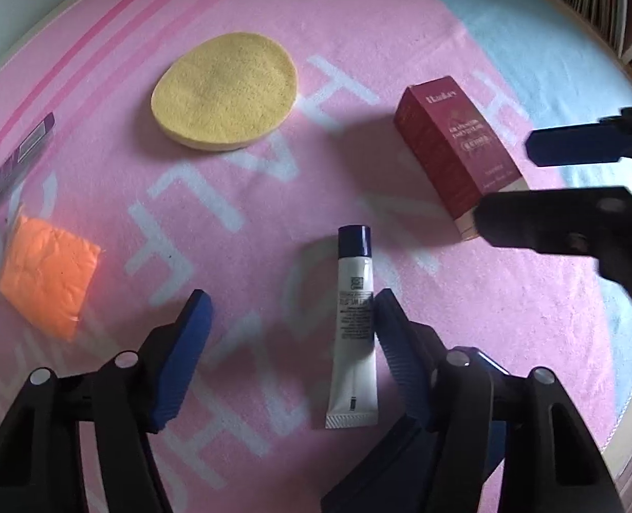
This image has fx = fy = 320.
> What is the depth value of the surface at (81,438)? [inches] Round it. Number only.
4
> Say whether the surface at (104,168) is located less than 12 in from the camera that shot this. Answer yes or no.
Yes
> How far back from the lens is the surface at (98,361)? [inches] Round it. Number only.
4
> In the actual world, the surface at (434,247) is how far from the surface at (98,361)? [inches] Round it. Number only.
6
